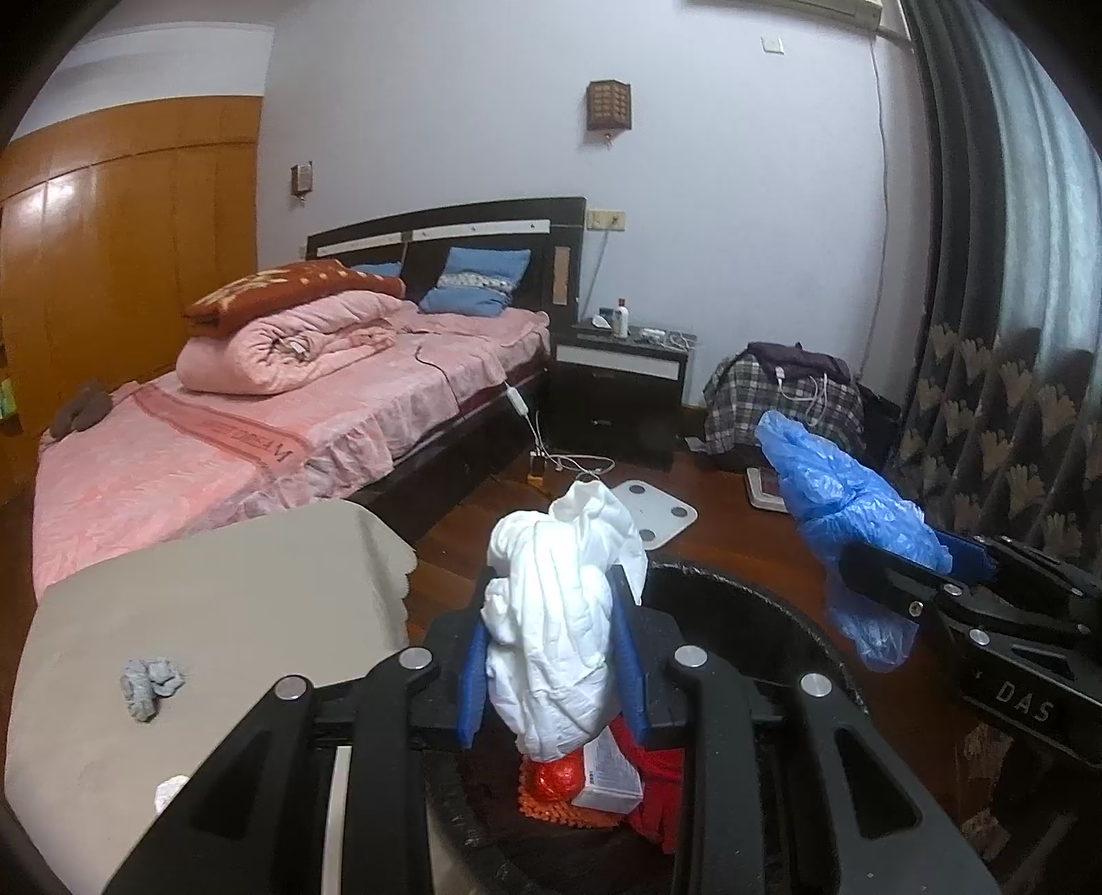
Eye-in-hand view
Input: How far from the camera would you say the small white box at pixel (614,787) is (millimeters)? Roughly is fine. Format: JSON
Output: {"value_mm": 275}
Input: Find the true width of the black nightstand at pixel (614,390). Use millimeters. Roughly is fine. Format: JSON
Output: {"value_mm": 489}
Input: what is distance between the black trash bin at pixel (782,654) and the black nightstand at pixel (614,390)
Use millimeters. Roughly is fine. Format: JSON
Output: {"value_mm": 1259}
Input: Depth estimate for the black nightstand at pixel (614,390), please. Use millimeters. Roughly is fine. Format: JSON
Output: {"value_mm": 1489}
